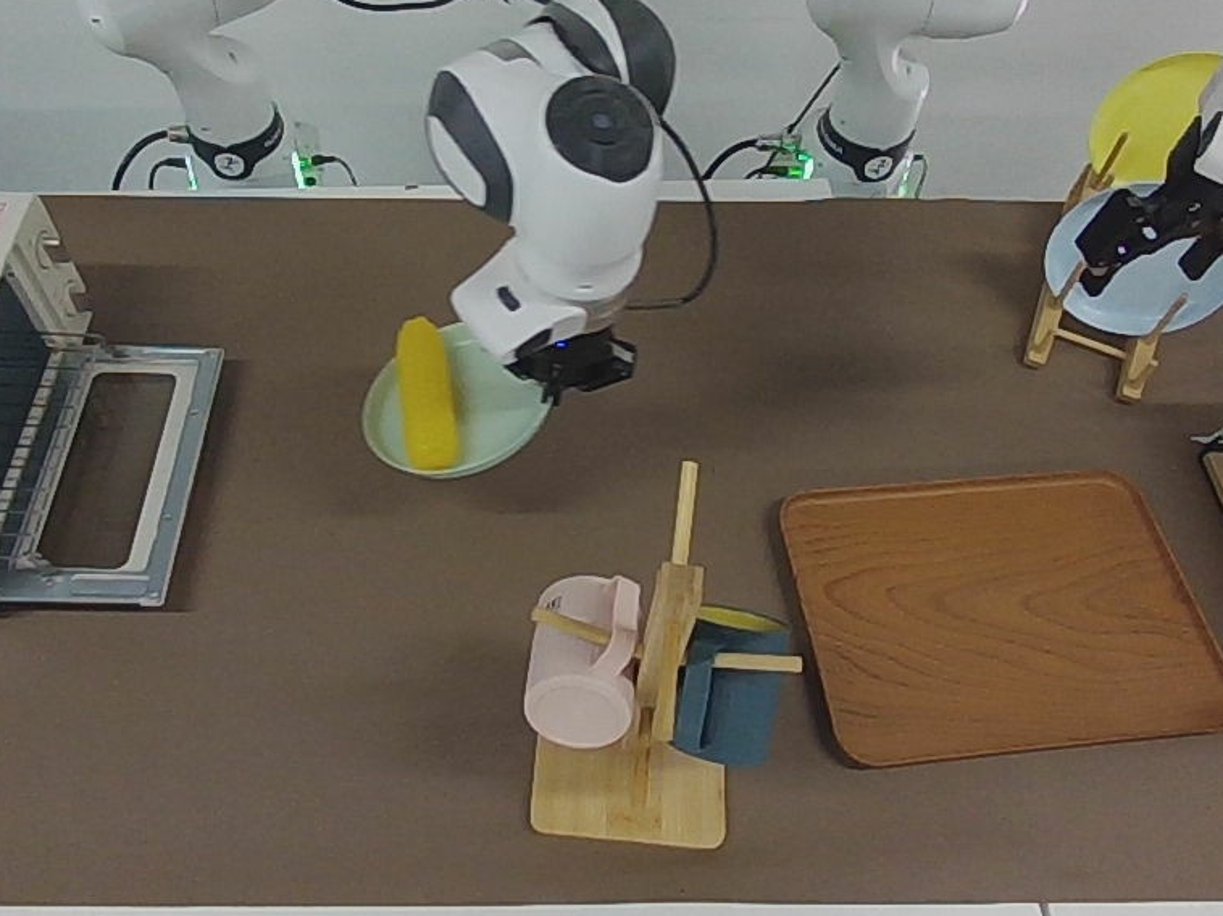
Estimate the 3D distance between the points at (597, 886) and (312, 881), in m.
0.227
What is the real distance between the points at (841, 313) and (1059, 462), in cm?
27.7
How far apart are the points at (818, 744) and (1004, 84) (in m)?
1.506
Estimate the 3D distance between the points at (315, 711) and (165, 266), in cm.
57.7
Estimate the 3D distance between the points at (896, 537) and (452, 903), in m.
0.525
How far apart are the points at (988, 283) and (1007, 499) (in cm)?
30.0
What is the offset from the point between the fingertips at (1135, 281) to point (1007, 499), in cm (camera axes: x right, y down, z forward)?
-1.8, 19.8, 18.5
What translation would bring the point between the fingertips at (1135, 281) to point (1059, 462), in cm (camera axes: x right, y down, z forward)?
4.9, 16.3, 21.6
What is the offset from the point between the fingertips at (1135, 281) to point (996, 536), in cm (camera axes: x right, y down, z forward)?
-4.0, 23.2, 16.2
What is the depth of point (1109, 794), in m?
0.840
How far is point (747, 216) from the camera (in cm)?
124.1
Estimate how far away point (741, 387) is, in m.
1.083
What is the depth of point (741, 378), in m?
1.092
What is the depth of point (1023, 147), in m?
2.031
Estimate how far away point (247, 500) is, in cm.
99.2
